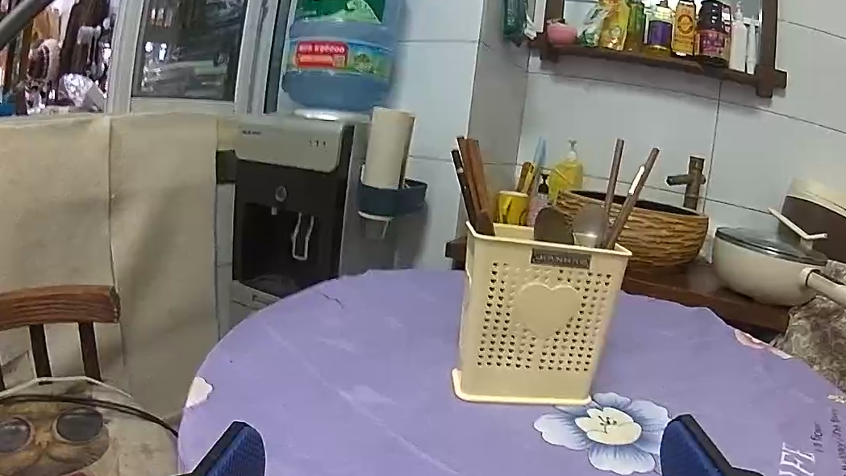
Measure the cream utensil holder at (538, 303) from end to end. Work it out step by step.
Actual span ≈ 13.6 cm
Opposite edges: (462, 309), (609, 324)
Apparent span = √((609 − 462)² + (324 − 309)²) = 148 px
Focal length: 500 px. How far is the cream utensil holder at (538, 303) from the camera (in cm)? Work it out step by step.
Distance from the camera = focal length × actual span / apparent span = 500 × 13.6 / 148 = 45.9 cm
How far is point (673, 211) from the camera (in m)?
1.257
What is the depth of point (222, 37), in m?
1.039
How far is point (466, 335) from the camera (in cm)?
43.4
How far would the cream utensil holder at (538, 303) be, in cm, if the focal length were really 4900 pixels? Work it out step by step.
Distance from the camera = focal length × actual span / apparent span = 4900 × 13.6 / 148 = 450.3 cm
